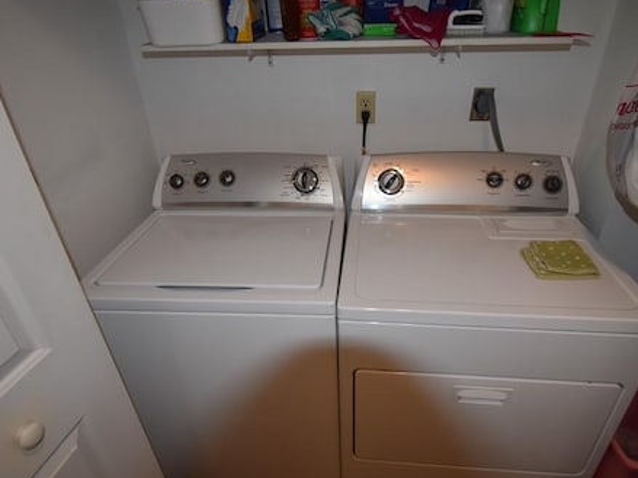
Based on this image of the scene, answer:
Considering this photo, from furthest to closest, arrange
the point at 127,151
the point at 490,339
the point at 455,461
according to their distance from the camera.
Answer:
the point at 127,151 > the point at 455,461 > the point at 490,339

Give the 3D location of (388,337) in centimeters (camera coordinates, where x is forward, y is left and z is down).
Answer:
(94, -17, 24)

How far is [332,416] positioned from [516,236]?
76 centimetres

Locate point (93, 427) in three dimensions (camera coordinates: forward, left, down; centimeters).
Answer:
(83, 46, 39)

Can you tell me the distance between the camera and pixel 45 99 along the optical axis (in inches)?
42.3

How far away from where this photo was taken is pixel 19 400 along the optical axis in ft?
2.17

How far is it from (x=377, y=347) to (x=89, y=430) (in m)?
0.64

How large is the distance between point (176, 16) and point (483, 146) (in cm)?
111

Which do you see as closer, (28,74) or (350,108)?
(28,74)

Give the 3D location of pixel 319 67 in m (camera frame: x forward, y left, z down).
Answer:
(1.41, 0.00, -0.60)

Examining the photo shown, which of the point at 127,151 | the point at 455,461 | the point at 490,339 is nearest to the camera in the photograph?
the point at 490,339

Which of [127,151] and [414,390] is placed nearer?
[414,390]

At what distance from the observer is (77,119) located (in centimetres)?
119

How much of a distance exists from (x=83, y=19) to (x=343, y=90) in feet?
2.70

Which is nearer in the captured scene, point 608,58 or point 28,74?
point 28,74

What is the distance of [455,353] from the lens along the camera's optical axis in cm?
94

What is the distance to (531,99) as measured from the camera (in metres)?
1.39

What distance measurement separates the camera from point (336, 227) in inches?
49.1

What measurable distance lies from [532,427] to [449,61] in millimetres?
1167

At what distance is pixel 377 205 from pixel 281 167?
0.35m

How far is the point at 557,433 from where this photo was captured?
1.04 metres

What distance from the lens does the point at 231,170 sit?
139 cm

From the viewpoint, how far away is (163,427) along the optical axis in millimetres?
1222
